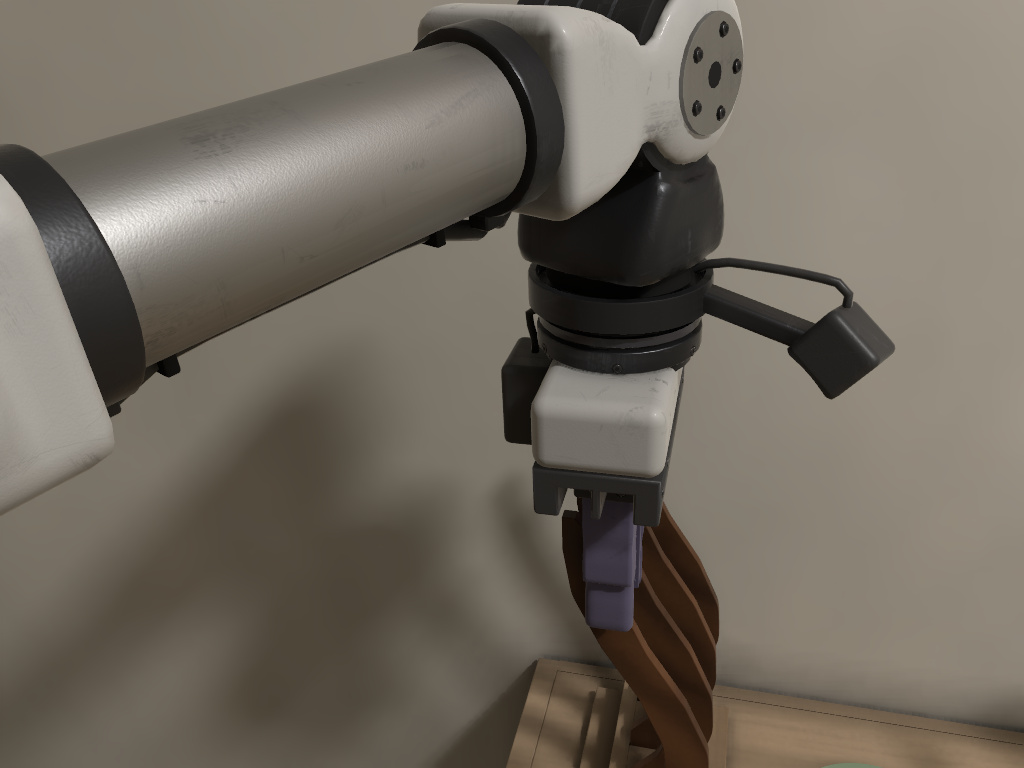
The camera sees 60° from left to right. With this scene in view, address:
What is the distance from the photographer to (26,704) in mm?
866

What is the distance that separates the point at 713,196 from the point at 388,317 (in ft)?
0.951

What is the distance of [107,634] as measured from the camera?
2.568 feet

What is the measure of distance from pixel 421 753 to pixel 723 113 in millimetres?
629

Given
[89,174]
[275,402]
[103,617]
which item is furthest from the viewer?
[103,617]

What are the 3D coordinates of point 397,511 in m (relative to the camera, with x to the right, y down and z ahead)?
(-0.082, 0.091, 0.634)

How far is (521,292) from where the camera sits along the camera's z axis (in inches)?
20.87

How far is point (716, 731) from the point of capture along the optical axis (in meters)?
0.585

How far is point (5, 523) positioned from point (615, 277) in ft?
2.160

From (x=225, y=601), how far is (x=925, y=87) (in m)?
0.614

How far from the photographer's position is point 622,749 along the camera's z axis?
54.9cm

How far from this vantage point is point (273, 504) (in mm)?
661

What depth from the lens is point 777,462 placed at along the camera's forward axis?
54.1 centimetres

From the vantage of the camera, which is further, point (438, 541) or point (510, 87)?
point (438, 541)

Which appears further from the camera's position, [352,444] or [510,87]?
[352,444]

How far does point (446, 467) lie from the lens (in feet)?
1.984

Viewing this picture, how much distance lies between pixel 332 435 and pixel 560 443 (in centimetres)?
33.5

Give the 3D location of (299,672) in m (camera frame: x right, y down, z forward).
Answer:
(-0.177, 0.241, 0.742)

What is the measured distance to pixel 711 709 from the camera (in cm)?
47.3

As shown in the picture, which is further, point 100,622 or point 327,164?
point 100,622

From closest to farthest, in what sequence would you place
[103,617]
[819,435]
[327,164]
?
[327,164], [819,435], [103,617]

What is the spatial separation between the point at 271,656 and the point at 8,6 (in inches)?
20.04

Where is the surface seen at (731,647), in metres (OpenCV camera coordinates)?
(0.152, 0.183, 0.616)
